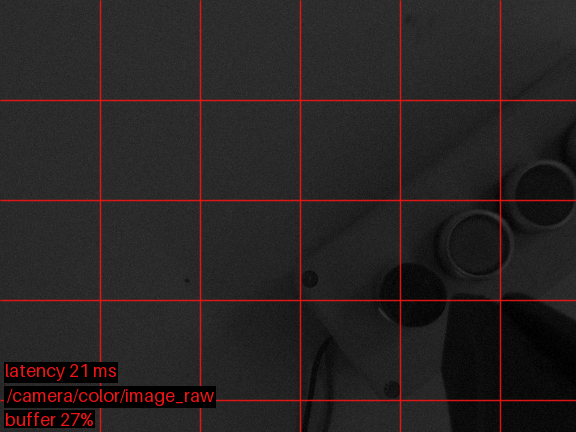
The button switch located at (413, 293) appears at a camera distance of 21.7 cm.
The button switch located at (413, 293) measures 2.9 cm across.
